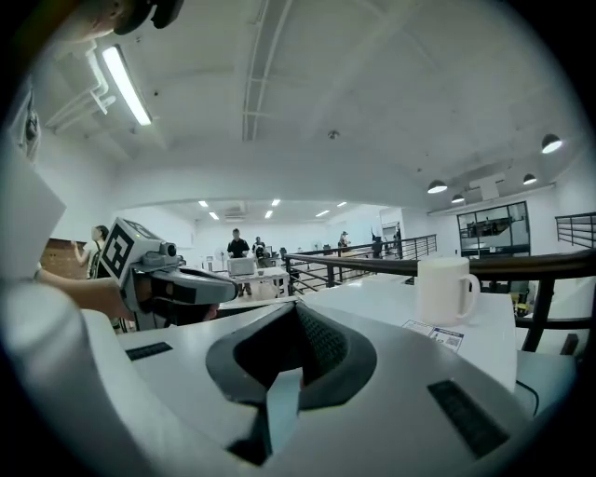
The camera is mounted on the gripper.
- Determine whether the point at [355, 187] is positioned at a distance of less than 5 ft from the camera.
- no
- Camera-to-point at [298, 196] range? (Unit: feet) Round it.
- I'd say 9 ft.
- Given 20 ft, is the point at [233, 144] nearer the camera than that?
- yes
